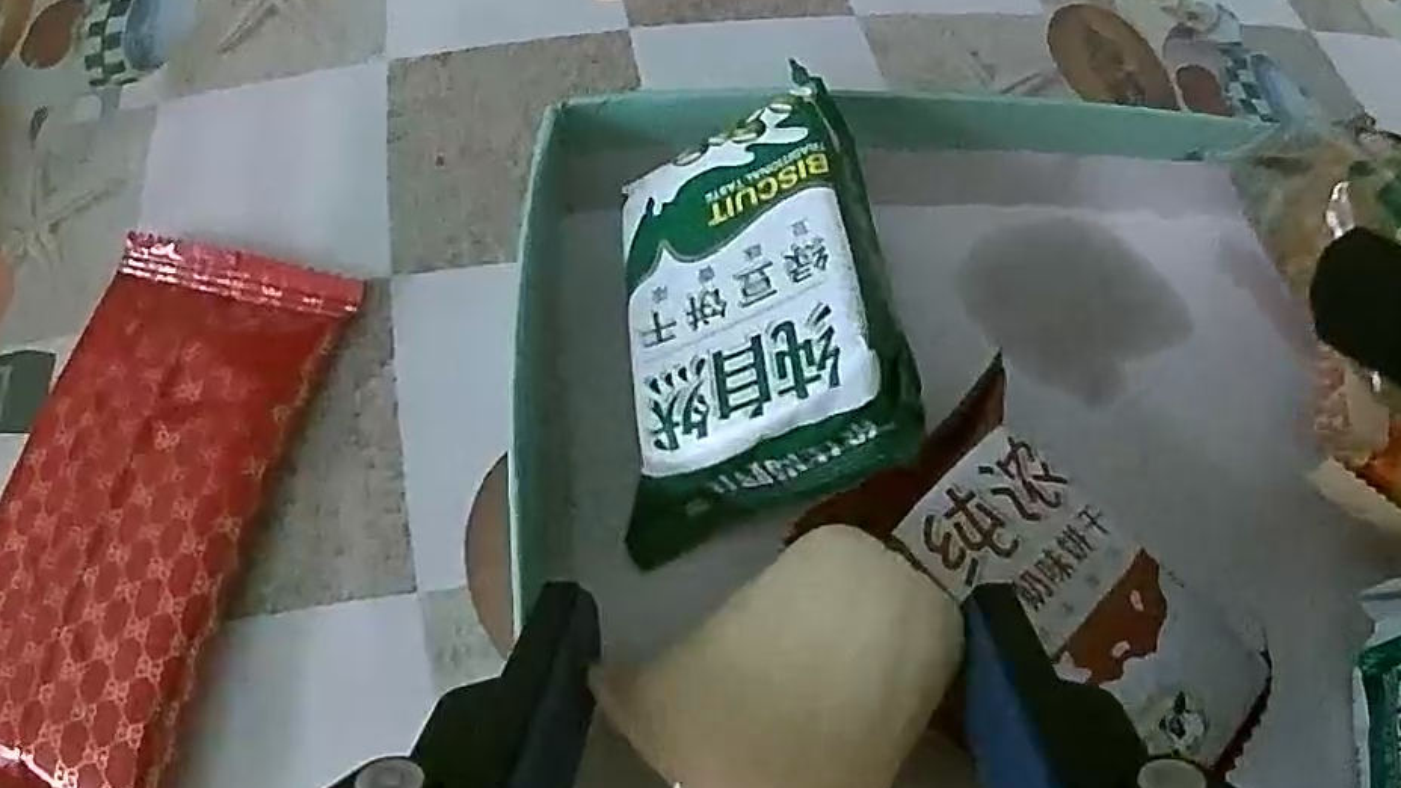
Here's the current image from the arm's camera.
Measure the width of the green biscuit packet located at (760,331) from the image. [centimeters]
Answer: 4.4 centimeters.
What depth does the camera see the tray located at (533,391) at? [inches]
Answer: 5.6 inches.
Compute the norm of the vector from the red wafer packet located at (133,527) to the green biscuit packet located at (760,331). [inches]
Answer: 4.4 inches.
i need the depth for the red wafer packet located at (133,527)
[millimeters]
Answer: 131 millimeters.
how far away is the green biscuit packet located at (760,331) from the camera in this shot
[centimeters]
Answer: 14.0 centimeters.
